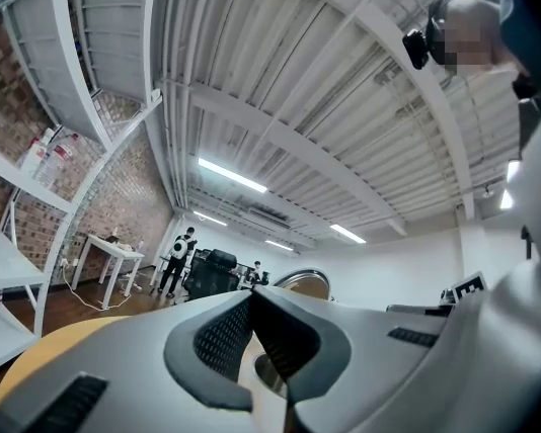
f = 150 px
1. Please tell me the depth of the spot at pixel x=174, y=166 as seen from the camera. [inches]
Approximately 96.6 inches.
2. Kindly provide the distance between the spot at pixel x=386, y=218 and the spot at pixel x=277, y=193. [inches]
Just about 90.0 inches.
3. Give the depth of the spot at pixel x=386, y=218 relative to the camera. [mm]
Its depth is about 2616 millimeters.
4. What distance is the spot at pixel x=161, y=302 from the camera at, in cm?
Somewhere near 206.9 centimeters.
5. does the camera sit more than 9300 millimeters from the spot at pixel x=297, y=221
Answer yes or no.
no
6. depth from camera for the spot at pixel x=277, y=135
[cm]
173.4 centimeters, roughly.
